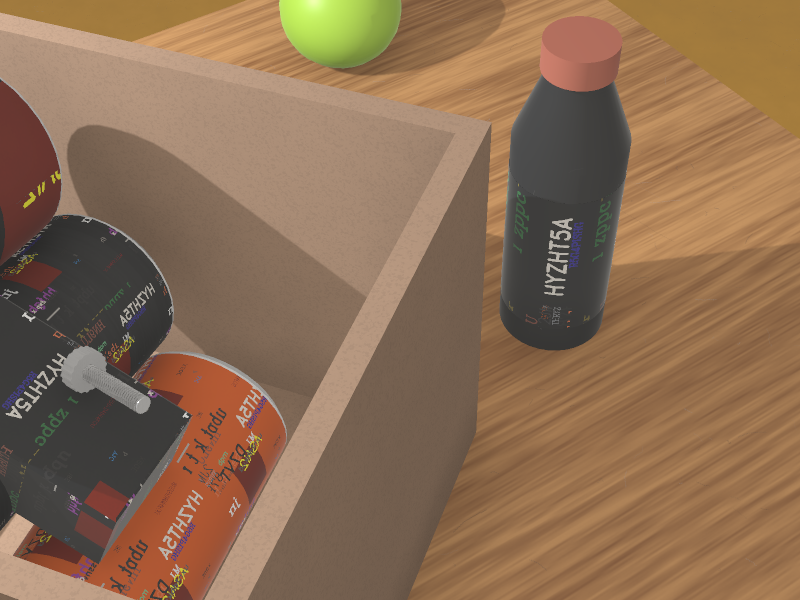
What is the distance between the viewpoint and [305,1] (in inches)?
25.26

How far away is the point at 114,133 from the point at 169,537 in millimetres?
151

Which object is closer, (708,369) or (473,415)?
(473,415)

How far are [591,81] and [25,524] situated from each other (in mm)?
285

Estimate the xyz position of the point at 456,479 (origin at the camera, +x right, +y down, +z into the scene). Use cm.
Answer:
(2.4, 7.5, 49.1)

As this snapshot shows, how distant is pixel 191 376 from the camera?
1.453 ft

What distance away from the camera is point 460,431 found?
47.1cm

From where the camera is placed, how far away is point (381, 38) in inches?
25.85

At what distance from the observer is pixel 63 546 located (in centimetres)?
39.5

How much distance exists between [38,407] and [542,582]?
8.08 inches

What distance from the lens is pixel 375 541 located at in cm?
37.7

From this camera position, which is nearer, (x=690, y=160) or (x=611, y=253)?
(x=611, y=253)

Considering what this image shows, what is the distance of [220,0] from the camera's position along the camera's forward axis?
2.022 meters

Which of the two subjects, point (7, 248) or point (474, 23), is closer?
point (7, 248)

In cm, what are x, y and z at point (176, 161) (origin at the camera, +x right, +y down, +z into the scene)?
(-8.3, -5.2, 43.8)

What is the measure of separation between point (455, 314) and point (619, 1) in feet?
5.614

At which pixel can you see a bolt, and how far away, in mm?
(94, 374), 371 mm

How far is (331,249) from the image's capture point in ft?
1.450
